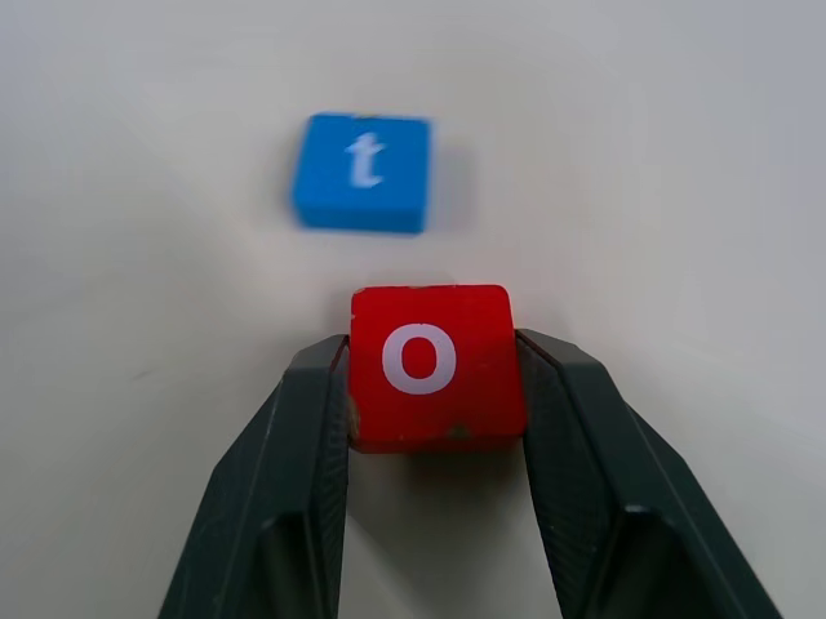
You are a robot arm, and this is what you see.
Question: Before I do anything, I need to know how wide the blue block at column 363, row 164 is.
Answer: About 2.9cm.

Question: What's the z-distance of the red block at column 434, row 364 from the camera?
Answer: About 9.4cm.

